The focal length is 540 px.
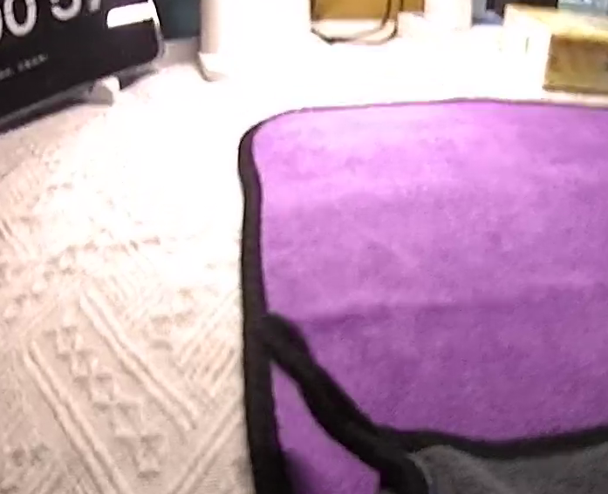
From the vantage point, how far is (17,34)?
0.370 m

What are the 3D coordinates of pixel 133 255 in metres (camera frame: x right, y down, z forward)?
(-0.078, 0.001, 0.234)

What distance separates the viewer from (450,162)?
27.2cm

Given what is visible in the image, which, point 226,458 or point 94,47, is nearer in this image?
point 226,458

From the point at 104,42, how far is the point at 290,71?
15.9 centimetres

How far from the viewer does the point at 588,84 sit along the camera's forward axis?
1.200 feet

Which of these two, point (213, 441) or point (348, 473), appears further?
point (213, 441)

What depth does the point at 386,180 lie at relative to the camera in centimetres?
26.0

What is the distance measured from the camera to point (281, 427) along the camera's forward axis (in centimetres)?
15.2

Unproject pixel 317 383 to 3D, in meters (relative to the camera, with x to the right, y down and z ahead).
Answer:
(0.004, 0.042, 0.162)

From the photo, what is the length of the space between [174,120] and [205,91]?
0.052 m

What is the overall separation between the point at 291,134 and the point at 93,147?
13.4 cm

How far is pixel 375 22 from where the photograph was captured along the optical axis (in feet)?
1.609

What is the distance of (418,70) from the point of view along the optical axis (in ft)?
1.319

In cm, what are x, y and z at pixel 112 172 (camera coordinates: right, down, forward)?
(-11.4, -4.7, 30.1)

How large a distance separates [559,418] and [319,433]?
7.4 cm

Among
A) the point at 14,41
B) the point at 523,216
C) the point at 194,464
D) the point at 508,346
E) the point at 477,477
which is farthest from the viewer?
the point at 14,41

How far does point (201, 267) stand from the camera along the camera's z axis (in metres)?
0.223

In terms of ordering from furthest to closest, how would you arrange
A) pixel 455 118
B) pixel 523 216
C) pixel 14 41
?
pixel 14 41
pixel 455 118
pixel 523 216

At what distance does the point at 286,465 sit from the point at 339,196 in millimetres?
139

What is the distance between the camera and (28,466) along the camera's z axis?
15.1 cm

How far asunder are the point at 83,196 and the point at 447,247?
198 mm

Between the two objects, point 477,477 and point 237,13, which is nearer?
point 477,477
